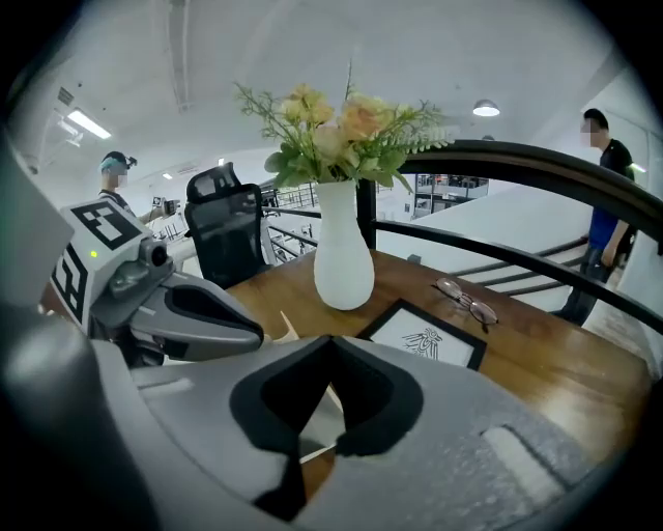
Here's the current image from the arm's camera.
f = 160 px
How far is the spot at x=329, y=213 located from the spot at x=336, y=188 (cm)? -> Approximately 3.4 cm.
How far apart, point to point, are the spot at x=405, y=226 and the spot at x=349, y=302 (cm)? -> Around 32.8 cm.
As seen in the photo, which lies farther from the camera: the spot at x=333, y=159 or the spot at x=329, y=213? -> the spot at x=329, y=213
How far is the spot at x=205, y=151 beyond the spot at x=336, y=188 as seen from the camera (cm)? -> 281.2 cm behind.
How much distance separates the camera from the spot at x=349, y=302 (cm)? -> Close to 23.5 cm.
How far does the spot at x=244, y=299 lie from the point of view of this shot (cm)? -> Somewhere near 31.8 cm.
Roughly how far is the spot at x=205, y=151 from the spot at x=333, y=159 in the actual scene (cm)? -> 524.9 cm or so.
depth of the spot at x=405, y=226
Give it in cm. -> Its depth is about 43.9 cm.
